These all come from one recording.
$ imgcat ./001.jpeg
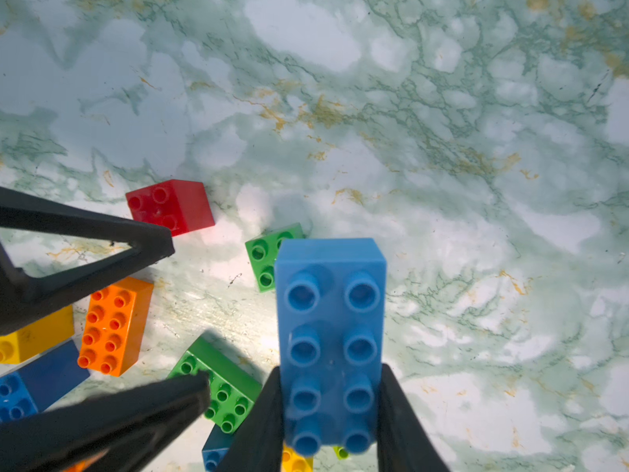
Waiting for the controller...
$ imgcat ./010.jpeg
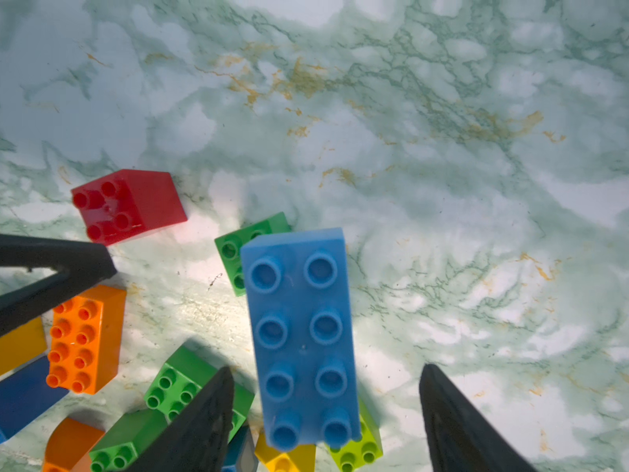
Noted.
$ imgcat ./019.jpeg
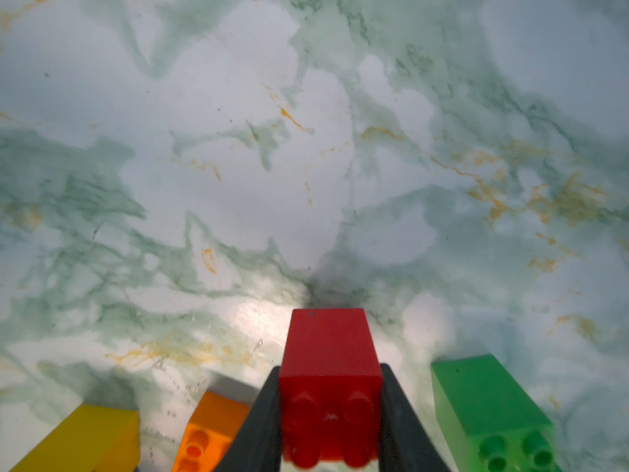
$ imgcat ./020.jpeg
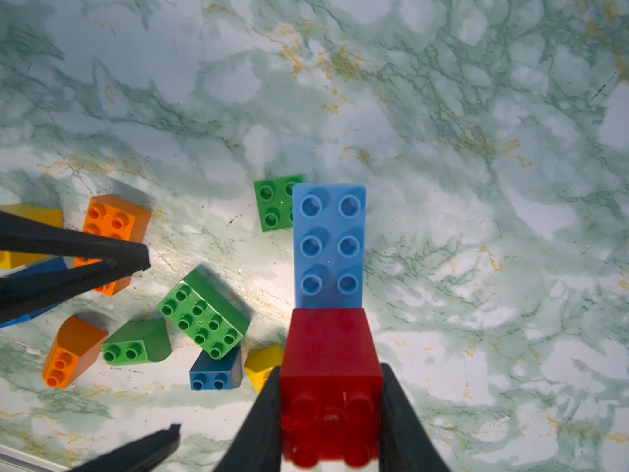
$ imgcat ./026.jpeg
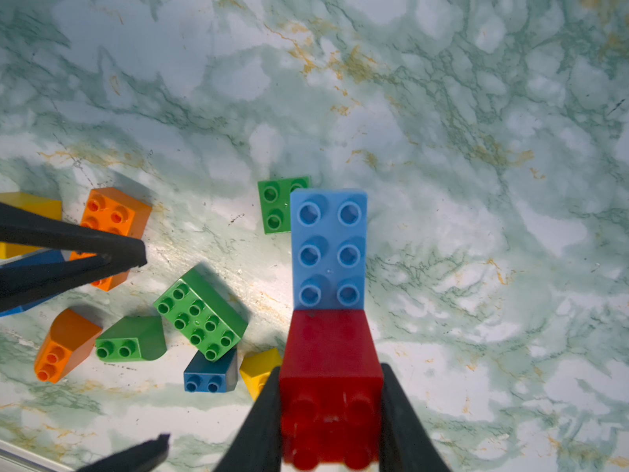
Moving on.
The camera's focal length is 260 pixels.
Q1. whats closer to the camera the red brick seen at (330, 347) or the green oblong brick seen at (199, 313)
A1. red brick

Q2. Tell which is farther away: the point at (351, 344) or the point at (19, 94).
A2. point at (19, 94)

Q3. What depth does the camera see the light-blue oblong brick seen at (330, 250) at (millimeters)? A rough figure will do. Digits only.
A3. 109

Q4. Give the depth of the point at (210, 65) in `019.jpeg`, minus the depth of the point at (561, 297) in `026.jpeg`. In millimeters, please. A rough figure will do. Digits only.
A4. -110

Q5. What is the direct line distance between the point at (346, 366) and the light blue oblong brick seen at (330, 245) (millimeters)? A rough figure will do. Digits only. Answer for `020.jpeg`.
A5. 48

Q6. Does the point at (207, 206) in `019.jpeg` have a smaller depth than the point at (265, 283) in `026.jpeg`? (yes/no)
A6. yes

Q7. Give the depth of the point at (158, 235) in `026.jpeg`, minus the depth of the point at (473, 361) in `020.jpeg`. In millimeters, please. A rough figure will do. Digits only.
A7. -35

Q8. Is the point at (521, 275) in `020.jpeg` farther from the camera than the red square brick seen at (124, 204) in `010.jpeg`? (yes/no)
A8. yes

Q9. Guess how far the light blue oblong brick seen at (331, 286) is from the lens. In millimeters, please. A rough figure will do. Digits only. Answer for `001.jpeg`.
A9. 75

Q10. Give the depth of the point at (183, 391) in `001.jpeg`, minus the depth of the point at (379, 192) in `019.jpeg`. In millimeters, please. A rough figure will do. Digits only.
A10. -43

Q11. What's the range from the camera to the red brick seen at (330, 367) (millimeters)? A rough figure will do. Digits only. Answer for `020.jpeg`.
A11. 82

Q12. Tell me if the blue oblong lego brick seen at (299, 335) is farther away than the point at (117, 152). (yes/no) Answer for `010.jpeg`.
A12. no

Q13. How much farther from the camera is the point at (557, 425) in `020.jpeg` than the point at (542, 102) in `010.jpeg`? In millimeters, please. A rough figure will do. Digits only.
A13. 107

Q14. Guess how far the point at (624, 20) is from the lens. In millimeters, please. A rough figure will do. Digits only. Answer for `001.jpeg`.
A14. 175

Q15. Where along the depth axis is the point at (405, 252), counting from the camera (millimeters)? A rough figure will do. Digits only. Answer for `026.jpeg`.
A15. 211

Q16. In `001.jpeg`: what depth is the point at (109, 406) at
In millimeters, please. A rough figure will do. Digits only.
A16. 63

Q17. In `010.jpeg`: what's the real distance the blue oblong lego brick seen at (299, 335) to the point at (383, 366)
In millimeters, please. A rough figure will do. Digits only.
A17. 132

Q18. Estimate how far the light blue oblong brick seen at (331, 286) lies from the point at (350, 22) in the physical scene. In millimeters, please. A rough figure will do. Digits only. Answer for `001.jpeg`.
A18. 188

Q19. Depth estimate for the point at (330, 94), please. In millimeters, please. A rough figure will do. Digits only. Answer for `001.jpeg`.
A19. 188

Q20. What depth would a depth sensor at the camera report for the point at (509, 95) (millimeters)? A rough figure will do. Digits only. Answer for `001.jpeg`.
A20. 184

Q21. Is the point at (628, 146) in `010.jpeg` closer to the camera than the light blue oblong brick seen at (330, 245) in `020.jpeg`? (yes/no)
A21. no

